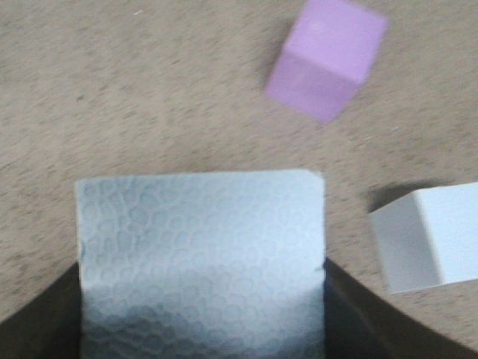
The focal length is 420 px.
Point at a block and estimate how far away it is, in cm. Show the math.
Position in the image: (425, 230)
Edge pixels: (422, 189), (438, 284)
Size in pixels = sqrt((438 - 422)^2 + (284 - 189)^2) = 96 px
Physical size ≈ 5.8 cm
Depth = focal length * physical size / size in pixels = 420 * 5.8 / 96 = 25.4 cm
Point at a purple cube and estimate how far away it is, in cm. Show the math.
Position in the image: (324, 64)
Edge pixels: (287, 38), (367, 75)
Size in pixels = sqrt((367 - 287)^2 + (75 - 38)^2) = 88 px
Physical size ≈ 6.0 cm
Depth = focal length * physical size / size in pixels = 420 * 6.0 / 88 = 28.6 cm
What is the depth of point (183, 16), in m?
0.363
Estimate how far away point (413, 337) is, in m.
0.076
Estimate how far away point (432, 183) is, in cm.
33.8
